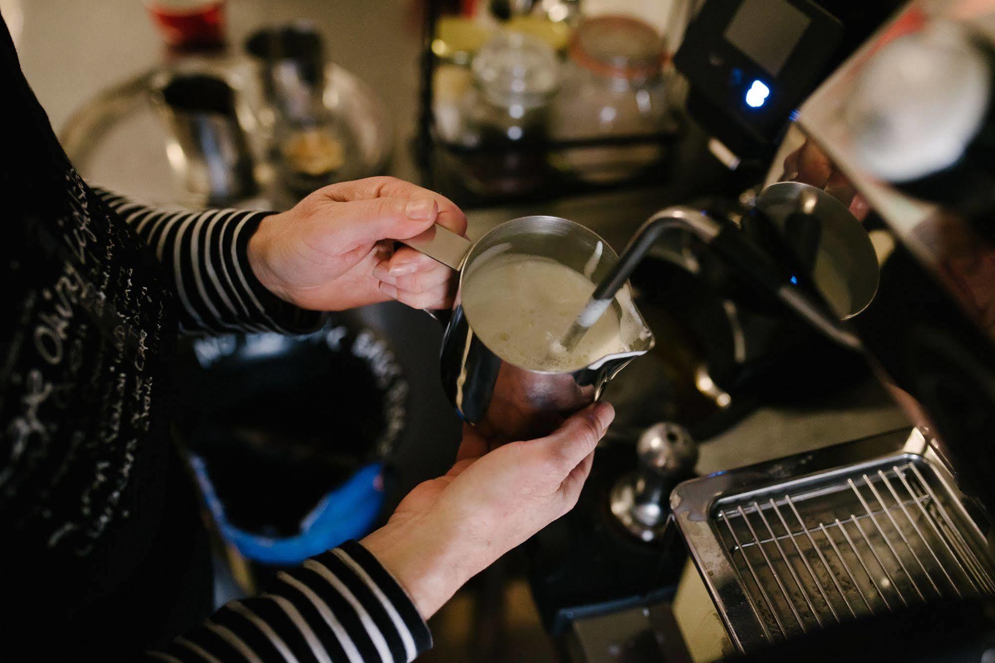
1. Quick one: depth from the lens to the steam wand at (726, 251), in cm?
~35.4 centimetres.
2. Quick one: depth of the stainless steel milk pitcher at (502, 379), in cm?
~34.4 centimetres.
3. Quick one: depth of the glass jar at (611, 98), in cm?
~64.0 centimetres.
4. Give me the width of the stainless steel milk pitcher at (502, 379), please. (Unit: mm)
~101 millimetres.
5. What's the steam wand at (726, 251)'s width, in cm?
~1.3 centimetres.
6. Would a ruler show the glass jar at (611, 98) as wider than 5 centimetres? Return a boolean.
True
